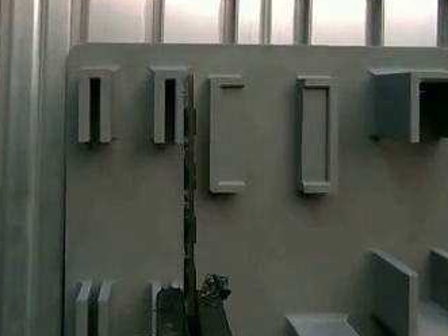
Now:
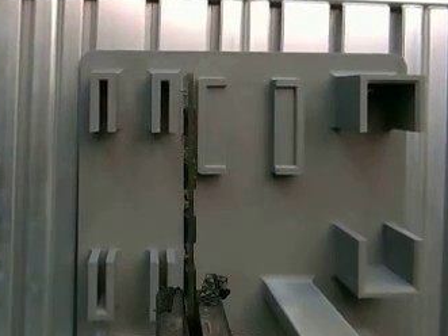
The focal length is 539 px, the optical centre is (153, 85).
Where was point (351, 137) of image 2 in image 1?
[393, 148]
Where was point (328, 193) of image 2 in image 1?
[365, 214]
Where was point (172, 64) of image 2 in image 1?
[178, 59]
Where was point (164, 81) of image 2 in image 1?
[169, 80]
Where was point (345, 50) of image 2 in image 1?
[386, 44]
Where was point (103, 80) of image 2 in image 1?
[95, 79]
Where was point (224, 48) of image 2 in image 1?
[240, 40]
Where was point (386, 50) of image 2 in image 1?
[434, 44]
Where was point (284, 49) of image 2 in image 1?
[313, 42]
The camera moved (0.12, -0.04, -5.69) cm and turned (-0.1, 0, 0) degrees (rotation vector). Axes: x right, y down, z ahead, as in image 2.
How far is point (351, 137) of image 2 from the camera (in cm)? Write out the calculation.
In image 1: (393, 148)
Lens distortion: small
Without the rotation = (393, 148) rotated by (0.1, 0, 0) degrees = (393, 147)
Parallax in x = 393 - 351 = 42 px
Pixels from centre = 393 - 153 = 240 px
Depth = (focal length * move right - pixels from centre * move ahead) / parallax = (539 * 0.12 - 240 * (-5.69)) / 42 = (64.68 - (-1365.6)) / 42 = 1430.28 / 42 = 34.1 cm
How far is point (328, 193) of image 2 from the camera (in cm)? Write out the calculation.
In image 1: (365, 214)
Lens distortion: small
Without the rotation = (365, 214) rotated by (0.1, 0, 0) degrees = (365, 213)
Parallax in x = 365 - 328 = 37 px
Pixels from centre = 365 - 153 = 212 px
Depth = (focal length * move right - pixels from centre * move ahead) / parallax = (539 * 0.12 - 212 * (-5.69)) / 37 = (64.68 - (-1206.28)) / 37 = 1270.96 / 37 = 34.4 cm
